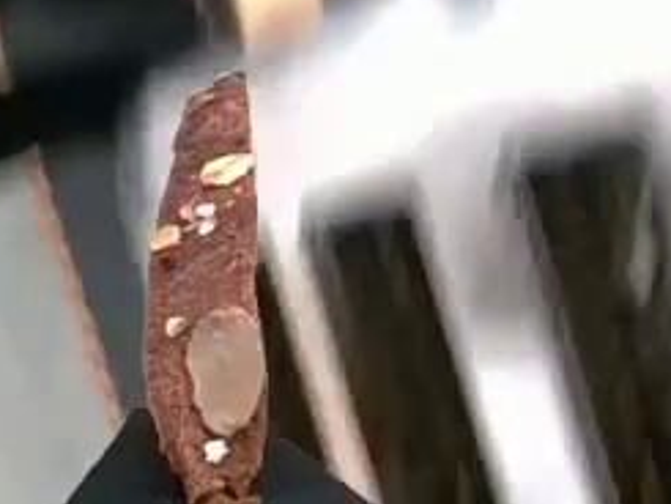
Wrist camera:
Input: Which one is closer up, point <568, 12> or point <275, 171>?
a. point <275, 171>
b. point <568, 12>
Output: b
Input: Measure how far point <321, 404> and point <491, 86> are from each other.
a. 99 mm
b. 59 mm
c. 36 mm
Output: a
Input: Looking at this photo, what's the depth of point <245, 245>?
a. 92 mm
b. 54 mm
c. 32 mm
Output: a
